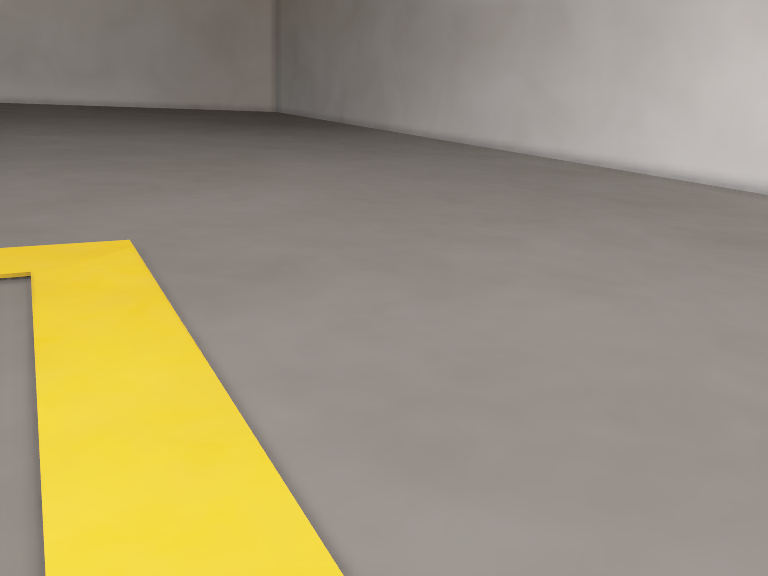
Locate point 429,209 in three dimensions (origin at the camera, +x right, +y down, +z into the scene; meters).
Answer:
(0.076, -0.131, 1.015)

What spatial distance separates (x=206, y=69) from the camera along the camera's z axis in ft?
12.69

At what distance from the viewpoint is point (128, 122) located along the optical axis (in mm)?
2506

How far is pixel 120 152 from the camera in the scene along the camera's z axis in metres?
1.53

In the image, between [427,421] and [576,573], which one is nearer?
[576,573]

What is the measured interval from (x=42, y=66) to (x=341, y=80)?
1713 millimetres

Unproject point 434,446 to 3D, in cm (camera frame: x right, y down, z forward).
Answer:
(2.8, 8.7, 33.7)

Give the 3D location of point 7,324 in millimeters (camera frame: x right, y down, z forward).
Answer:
(-287, 28, 465)

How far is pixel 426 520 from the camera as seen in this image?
0.28 meters

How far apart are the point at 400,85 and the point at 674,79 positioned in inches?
55.10

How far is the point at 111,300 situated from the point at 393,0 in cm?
259.2

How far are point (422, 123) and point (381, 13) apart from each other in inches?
24.58

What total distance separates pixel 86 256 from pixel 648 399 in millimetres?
541

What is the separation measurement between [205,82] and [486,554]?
407.2cm

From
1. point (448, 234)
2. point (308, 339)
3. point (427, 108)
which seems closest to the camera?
point (308, 339)

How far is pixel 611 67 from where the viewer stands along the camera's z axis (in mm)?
1764

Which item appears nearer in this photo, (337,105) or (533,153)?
(533,153)

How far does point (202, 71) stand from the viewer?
3.86 metres

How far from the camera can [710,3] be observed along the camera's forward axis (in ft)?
4.90

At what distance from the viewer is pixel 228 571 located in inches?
9.25

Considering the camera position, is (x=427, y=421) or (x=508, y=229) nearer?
(x=427, y=421)

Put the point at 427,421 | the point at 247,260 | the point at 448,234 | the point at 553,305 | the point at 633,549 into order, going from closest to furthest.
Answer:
the point at 633,549, the point at 427,421, the point at 553,305, the point at 247,260, the point at 448,234

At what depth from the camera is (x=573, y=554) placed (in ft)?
0.86
